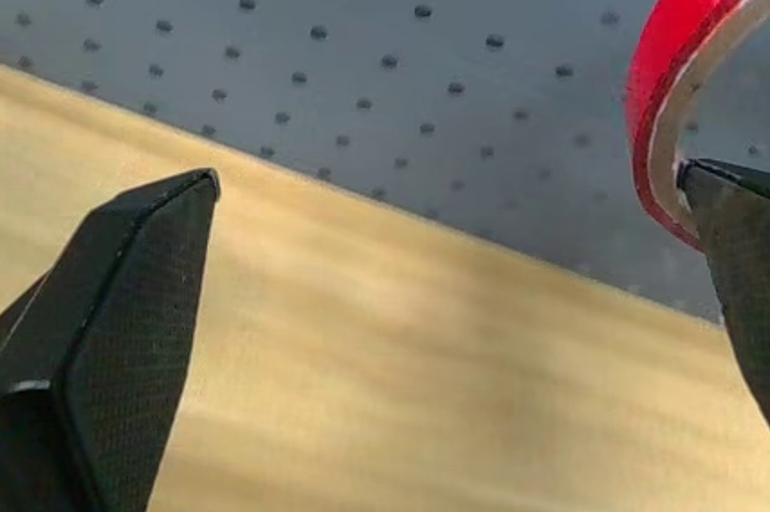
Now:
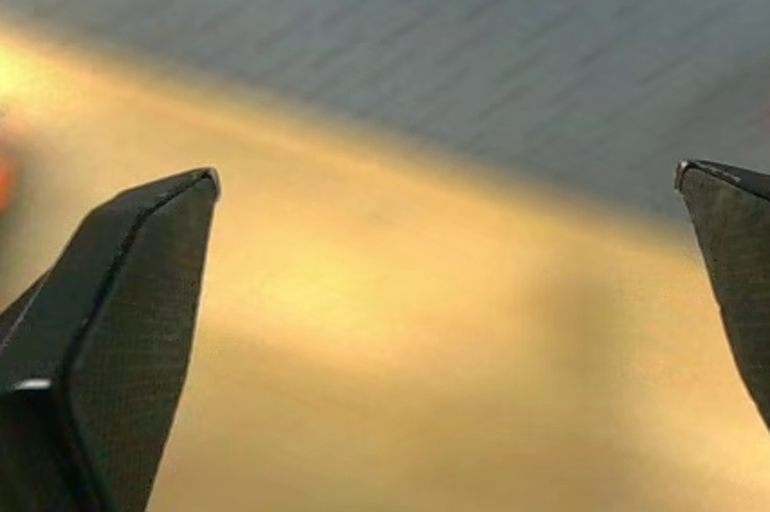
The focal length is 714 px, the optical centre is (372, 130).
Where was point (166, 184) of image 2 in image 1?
on the gripper
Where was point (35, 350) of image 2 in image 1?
on the gripper
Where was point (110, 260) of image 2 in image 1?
on the gripper
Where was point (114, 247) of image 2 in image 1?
on the gripper
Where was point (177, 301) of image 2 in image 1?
on the gripper
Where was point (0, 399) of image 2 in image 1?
on the gripper
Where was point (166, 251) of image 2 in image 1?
on the gripper
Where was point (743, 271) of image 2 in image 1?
on the gripper
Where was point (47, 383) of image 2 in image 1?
on the gripper
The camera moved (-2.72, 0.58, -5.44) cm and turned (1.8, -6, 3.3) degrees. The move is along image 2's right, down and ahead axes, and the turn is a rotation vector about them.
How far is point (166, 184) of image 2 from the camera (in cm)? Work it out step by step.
In image 1: it moves with the camera, so can't triangulate
Depth: about 9.1 cm
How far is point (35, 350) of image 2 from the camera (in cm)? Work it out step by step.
In image 1: it moves with the camera, so can't triangulate
Depth: about 6.2 cm
